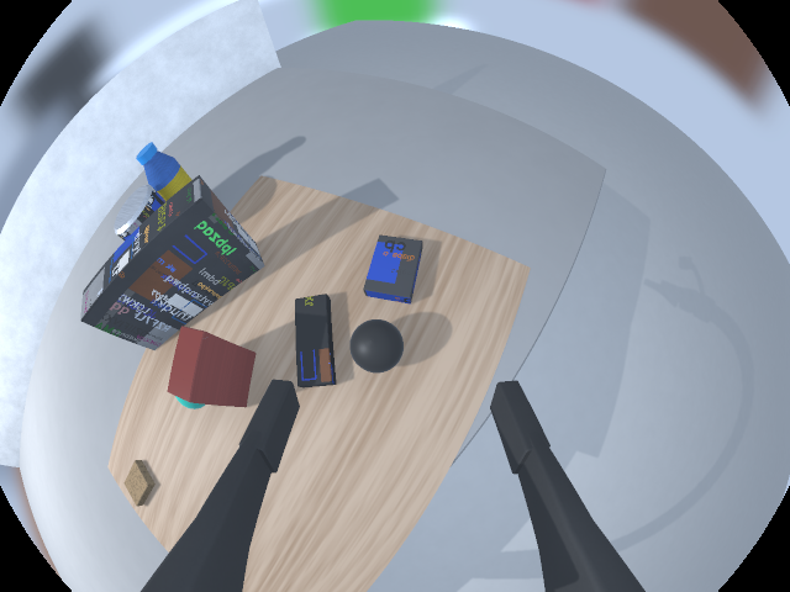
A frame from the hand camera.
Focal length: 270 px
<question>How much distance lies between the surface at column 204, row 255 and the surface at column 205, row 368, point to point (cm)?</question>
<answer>10.8 centimetres</answer>
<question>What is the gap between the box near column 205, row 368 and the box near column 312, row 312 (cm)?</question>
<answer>5.0 centimetres</answer>
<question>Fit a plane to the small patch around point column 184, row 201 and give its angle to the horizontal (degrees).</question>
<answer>1 deg</answer>
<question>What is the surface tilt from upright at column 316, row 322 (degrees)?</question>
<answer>90 deg</answer>
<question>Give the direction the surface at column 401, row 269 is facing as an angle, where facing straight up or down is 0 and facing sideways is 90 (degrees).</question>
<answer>0 deg</answer>
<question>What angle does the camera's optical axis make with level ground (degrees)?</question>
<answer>67 deg</answer>
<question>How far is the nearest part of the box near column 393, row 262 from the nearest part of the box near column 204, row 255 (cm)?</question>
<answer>12.3 centimetres</answer>
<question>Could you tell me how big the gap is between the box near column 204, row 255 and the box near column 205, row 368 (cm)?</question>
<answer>6.6 centimetres</answer>
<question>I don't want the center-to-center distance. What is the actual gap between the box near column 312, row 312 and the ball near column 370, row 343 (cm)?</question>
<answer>2.1 centimetres</answer>
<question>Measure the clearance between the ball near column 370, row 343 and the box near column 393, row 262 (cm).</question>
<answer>2.6 centimetres</answer>
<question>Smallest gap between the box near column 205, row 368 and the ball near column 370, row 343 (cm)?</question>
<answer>10.2 centimetres</answer>
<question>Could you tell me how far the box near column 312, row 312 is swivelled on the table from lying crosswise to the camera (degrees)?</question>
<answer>82 deg</answer>
